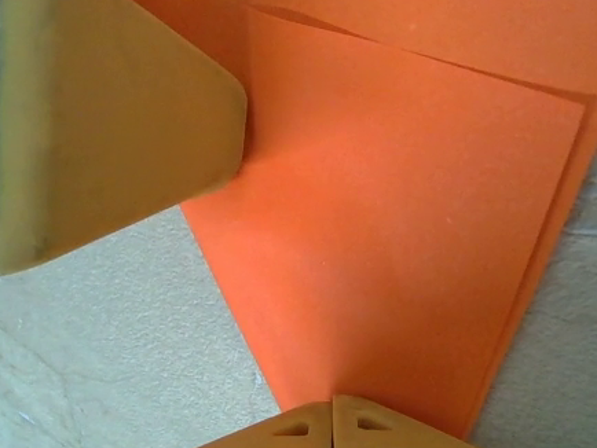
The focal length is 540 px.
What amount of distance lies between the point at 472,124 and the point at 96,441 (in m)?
0.134

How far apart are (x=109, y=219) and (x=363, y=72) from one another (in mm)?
38

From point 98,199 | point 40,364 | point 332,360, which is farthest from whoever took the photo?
point 40,364

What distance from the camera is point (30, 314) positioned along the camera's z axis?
0.499ft

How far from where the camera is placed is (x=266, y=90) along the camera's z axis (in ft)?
0.274

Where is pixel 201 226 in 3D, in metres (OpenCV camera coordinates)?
(-0.018, 0.000, 0.100)

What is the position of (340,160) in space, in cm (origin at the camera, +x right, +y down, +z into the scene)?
(0.6, -0.9, 7.9)

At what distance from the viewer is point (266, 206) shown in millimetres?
89

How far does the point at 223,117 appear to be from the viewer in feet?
0.266

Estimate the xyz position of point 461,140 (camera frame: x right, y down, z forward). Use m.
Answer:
(0.021, -0.011, 0.067)

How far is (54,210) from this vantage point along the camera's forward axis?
0.059m

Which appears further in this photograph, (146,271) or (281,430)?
(146,271)

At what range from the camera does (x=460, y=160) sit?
68mm

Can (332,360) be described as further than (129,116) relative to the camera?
Yes

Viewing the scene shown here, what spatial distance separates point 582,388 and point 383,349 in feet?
0.093

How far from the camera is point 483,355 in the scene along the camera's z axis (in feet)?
0.241

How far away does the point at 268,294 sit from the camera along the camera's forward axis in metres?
0.094

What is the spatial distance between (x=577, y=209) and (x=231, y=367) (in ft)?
0.234

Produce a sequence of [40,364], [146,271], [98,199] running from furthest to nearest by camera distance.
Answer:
[40,364] > [146,271] > [98,199]

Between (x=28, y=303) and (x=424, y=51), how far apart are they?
0.129 meters

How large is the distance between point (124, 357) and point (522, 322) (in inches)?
3.71

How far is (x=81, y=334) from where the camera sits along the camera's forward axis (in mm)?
138

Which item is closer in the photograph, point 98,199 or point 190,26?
point 98,199
